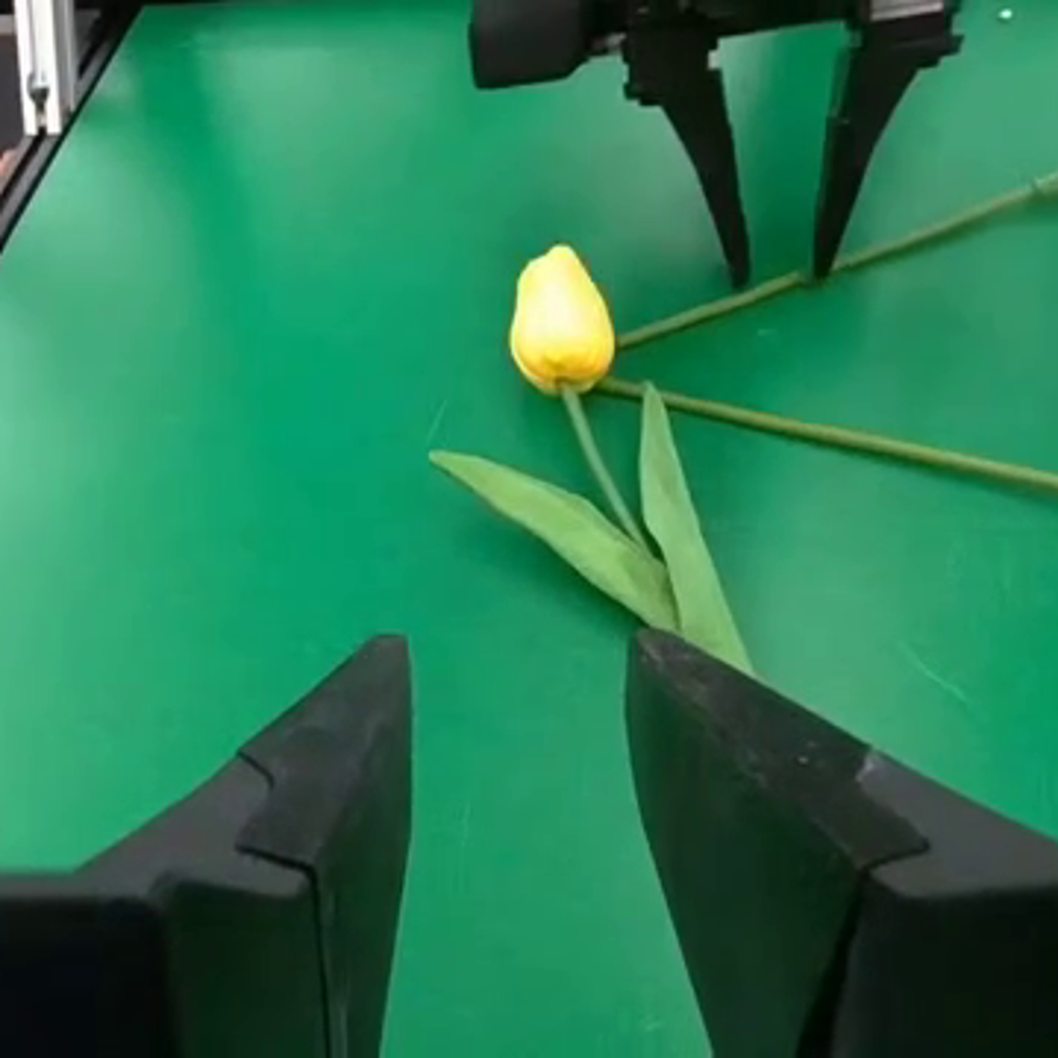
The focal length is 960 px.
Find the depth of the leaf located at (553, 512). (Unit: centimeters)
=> About 26.4 cm
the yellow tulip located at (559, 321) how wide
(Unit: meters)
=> About 0.032 m
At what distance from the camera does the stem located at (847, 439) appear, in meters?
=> About 0.287 m
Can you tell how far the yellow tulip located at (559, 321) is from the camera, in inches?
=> About 11.3 in
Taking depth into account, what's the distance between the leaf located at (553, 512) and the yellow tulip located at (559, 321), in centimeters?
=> About 6.3 cm
